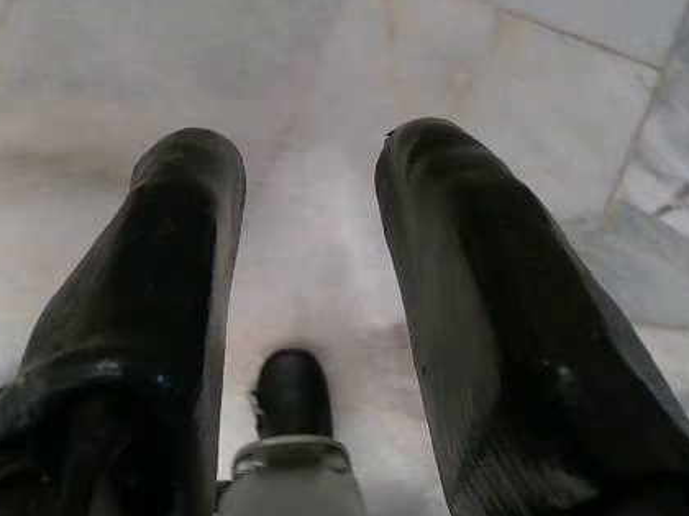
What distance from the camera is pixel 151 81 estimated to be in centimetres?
65.6

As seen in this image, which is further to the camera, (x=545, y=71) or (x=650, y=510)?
(x=545, y=71)

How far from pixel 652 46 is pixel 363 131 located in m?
0.303

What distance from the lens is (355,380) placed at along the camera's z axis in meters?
0.661

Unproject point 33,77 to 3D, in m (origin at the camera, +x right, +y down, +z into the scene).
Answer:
(-0.322, -0.187, 0.655)

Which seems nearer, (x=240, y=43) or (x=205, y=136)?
(x=205, y=136)

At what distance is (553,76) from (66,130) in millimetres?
498

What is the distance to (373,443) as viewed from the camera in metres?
0.660

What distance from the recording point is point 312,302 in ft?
2.169

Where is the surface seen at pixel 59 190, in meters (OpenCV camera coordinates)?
(-0.289, -0.068, 0.654)

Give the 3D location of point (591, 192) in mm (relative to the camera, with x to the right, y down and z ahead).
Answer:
(246, -67, 682)

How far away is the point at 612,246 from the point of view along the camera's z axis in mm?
685

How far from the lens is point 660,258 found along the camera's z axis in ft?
2.256

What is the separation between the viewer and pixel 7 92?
655 millimetres

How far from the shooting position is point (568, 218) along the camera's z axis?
0.680 m

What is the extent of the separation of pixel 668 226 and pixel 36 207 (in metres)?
0.636

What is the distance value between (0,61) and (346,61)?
0.361 meters

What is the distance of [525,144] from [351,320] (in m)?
0.246

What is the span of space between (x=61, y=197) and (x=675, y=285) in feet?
2.037

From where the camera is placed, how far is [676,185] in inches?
27.01

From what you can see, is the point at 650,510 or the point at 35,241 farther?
the point at 35,241
